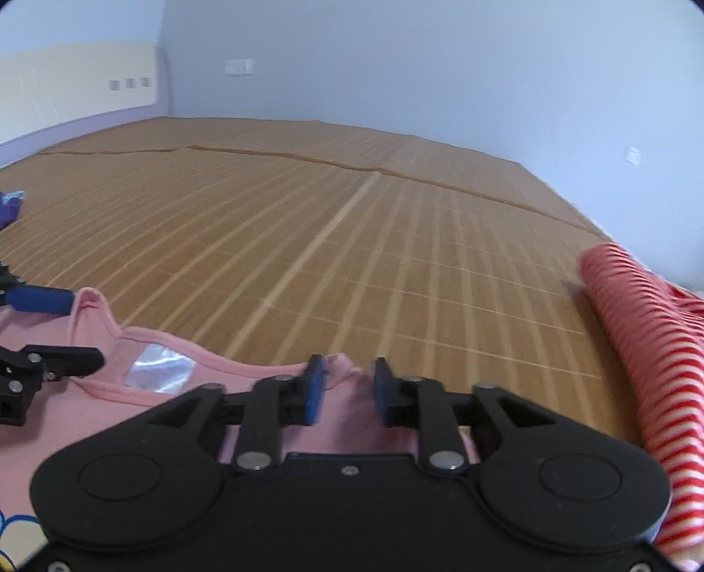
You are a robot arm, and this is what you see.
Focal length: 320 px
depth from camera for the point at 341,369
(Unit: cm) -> 13.4 cm from the camera.
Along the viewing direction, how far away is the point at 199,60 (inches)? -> I'd say 51.6 in.
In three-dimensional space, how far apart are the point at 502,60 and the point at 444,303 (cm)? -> approx 150.2 cm
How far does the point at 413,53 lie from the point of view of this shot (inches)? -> Close to 46.1 in.
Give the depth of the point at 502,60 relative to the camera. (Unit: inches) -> 43.0 in or so.
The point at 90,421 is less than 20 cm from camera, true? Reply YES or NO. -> YES
